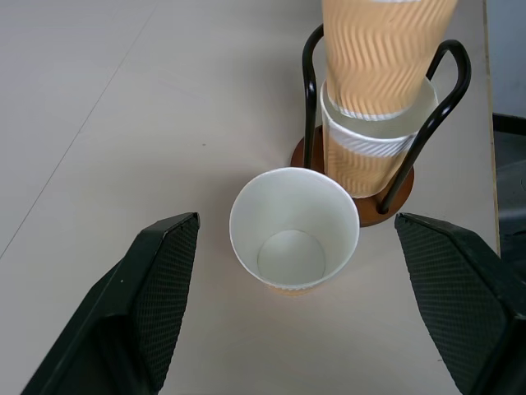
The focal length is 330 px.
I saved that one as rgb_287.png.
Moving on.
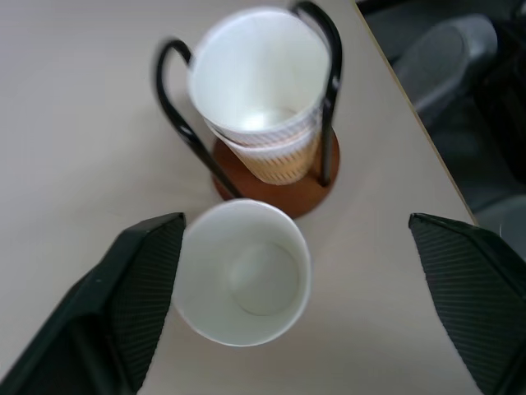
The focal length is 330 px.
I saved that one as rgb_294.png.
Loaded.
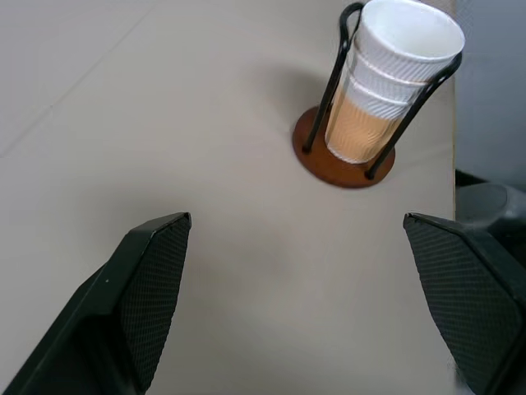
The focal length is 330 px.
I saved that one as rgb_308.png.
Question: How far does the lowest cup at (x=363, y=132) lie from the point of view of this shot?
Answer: Depth: 26.9 centimetres.

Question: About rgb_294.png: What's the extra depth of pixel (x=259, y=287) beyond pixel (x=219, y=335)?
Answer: About 7.6 centimetres further away.

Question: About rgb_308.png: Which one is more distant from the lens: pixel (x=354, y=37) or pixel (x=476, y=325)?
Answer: My answer is pixel (x=354, y=37).

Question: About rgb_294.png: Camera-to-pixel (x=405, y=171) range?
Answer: Close to 25.5 centimetres.

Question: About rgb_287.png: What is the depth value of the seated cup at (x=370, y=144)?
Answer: The camera is 19.5 centimetres from the seated cup at (x=370, y=144).

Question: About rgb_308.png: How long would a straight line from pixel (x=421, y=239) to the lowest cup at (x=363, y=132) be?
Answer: Around 19.0 centimetres.

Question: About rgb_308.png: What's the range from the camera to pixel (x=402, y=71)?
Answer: Approximately 21.6 centimetres.

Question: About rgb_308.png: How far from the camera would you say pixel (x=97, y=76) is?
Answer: Somewhere near 34.0 centimetres.

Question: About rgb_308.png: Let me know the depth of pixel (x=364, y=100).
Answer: About 24.4 centimetres from the camera.

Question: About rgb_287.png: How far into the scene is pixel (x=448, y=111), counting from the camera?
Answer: About 17.0 centimetres.

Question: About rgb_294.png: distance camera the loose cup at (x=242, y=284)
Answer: Somewhere near 24.7 centimetres.

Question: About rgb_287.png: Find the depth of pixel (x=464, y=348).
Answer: It's 7.0 centimetres away.

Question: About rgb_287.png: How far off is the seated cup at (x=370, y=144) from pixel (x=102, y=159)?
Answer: Approximately 26.2 centimetres.

